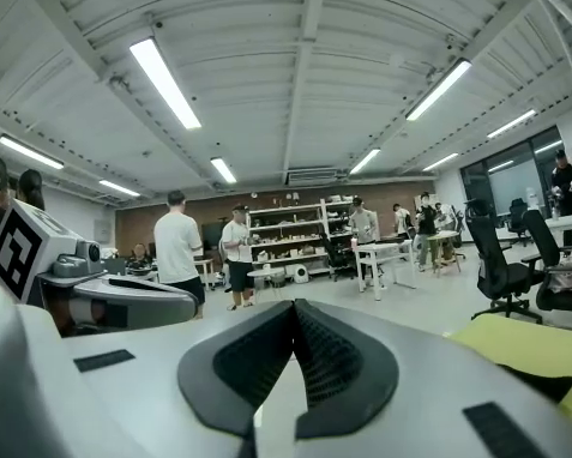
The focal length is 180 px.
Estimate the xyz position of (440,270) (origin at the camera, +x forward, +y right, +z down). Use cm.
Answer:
(281.0, 293.0, 85.6)

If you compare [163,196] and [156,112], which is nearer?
[156,112]

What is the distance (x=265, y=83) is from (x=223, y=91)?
1.725ft

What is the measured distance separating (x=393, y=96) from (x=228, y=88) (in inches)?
91.55

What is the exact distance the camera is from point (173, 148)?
262.6 centimetres

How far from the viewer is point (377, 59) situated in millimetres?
1410

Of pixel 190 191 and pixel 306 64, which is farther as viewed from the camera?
pixel 190 191

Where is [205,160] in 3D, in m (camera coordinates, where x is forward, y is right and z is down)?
(3.450, -1.678, -1.399)

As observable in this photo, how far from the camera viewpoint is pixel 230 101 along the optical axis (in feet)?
6.547

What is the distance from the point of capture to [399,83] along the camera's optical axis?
1.743 meters

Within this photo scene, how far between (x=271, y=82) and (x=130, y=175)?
3.850m

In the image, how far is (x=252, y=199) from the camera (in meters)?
4.643

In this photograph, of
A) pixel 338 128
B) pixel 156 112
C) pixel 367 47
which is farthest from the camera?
pixel 338 128

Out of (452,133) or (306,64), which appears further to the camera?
(452,133)

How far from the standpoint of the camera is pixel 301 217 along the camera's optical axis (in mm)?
4697

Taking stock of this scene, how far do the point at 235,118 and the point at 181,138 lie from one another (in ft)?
3.384

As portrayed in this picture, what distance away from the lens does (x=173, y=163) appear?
10.935 feet

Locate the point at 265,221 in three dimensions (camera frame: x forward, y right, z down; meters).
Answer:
(4.543, -0.511, -0.191)

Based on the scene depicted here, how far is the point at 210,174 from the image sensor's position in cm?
415.7

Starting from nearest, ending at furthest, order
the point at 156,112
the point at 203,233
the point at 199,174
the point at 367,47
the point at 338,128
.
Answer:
the point at 367,47 < the point at 156,112 < the point at 338,128 < the point at 199,174 < the point at 203,233

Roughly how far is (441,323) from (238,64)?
3377mm

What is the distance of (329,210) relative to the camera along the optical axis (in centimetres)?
469.1

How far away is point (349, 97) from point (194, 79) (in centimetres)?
202.2
